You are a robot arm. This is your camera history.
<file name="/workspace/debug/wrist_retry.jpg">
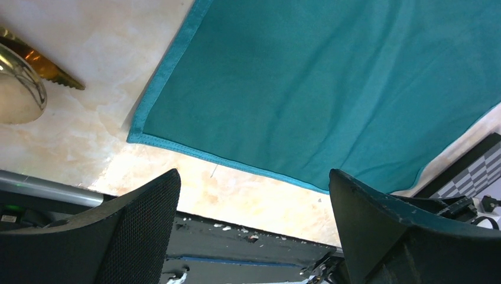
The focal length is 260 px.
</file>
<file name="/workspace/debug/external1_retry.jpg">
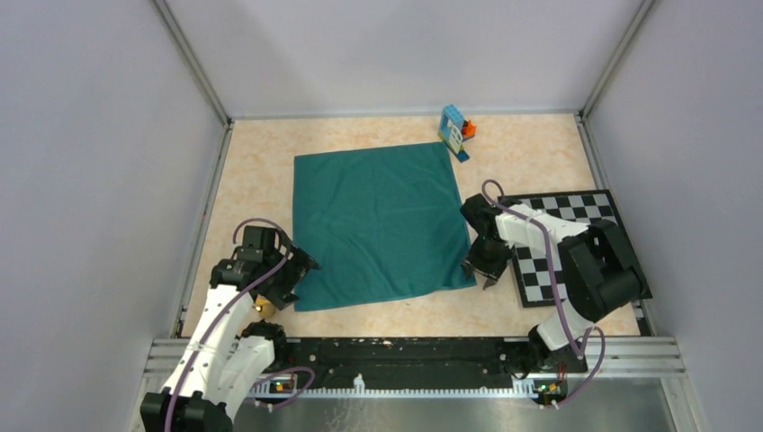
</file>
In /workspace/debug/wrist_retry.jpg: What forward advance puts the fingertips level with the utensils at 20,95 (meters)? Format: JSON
{"value_m": 0.014}
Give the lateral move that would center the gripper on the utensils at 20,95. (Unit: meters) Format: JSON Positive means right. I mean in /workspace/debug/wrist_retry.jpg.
{"right_m": -0.113}
